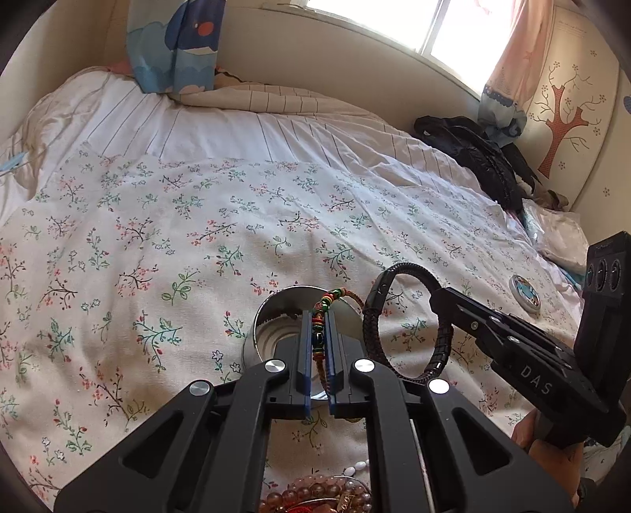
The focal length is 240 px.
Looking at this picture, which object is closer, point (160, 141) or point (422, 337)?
point (422, 337)

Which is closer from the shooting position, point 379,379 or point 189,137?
point 379,379

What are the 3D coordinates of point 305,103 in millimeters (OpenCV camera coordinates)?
(-24, -499, 680)

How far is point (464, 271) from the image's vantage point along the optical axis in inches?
13.29

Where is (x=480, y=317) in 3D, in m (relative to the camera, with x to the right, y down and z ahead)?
(0.105, 0.038, 0.123)

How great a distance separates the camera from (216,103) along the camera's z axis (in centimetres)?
59.6

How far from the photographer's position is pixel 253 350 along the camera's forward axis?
0.16m

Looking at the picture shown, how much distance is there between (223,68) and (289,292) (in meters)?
0.93

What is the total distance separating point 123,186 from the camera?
0.26 metres

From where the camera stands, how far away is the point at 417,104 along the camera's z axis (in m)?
0.92

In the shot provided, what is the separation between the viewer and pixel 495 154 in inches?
29.41

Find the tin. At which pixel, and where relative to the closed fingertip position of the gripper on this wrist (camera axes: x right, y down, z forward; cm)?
(272, 315), offset (-3.5, 1.6, 7.5)

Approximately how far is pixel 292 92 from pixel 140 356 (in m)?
0.88

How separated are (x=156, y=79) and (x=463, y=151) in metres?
1.08

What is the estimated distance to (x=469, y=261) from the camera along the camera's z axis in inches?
14.36

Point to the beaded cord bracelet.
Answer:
(320, 336)

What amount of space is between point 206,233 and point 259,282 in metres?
0.09

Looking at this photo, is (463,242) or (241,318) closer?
(241,318)

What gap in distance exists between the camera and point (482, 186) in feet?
2.43
